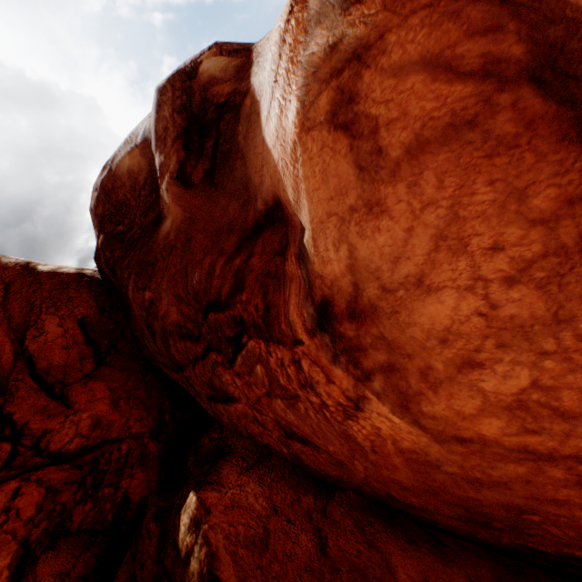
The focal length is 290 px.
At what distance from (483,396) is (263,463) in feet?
20.7

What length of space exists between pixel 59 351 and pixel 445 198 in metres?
12.3

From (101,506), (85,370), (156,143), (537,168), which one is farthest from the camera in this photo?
(85,370)

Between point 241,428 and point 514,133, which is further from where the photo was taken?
point 241,428

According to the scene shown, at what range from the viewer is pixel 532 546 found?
5.24m

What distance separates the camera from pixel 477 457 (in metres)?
3.86

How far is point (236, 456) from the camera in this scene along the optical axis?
7.74 meters

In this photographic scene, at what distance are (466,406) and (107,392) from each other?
11.0 m

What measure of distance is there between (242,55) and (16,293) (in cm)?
1050

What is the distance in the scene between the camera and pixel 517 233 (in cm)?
265

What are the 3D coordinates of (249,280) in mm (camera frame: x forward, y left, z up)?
(5703, 811, 205)

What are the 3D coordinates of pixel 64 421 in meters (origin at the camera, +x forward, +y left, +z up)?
(8.91, 6.94, -3.99)

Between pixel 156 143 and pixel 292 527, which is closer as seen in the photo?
pixel 292 527

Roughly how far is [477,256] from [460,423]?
6.98ft

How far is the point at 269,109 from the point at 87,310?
10.4 m

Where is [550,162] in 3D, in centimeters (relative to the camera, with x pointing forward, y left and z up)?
(241, -215, 107)

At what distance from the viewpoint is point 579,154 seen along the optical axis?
231 centimetres

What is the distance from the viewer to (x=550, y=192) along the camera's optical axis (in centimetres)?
246

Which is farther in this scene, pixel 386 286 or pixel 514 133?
pixel 386 286

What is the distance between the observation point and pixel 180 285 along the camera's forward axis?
729cm

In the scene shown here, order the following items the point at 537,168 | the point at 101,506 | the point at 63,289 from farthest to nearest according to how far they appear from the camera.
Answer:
the point at 63,289 > the point at 101,506 > the point at 537,168

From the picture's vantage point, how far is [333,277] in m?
3.99

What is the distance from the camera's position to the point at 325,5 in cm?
361
